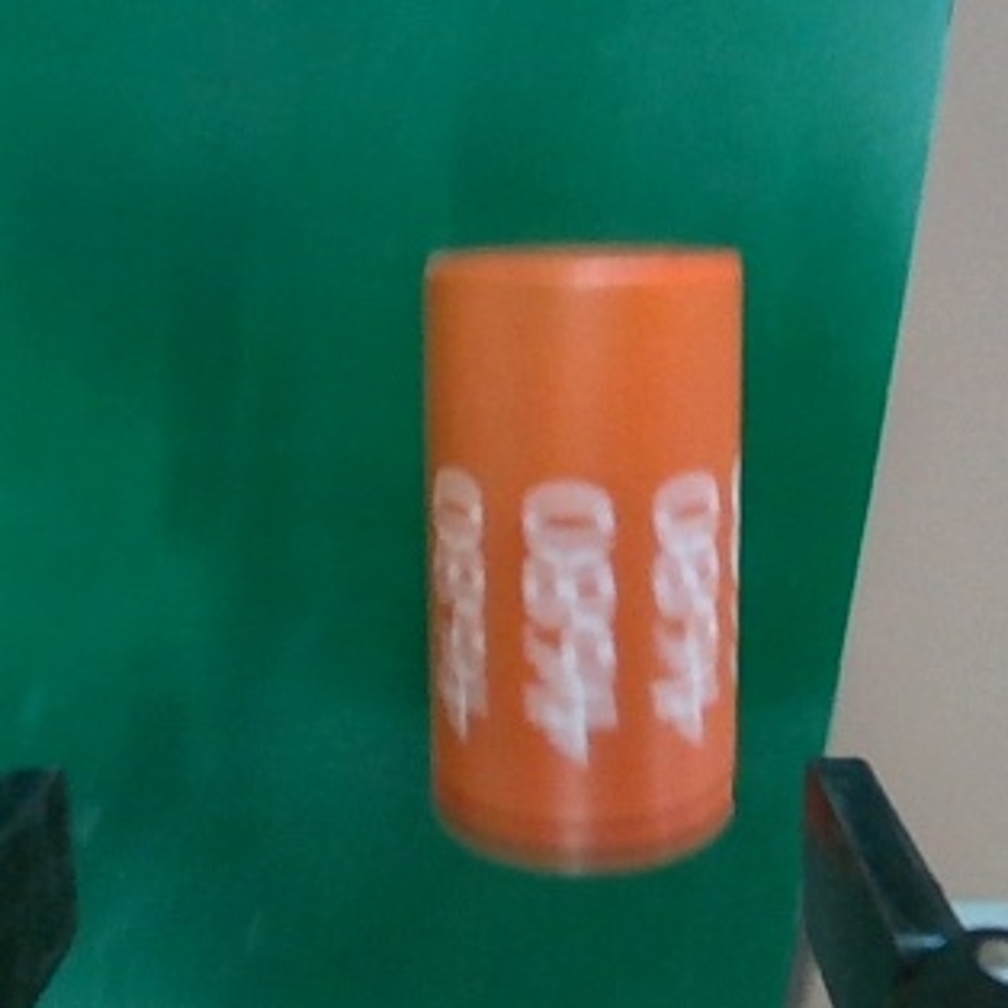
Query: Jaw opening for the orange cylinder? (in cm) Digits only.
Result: 4.0
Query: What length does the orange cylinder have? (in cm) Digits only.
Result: 7.9
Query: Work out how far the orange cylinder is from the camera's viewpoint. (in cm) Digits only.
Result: 14.9
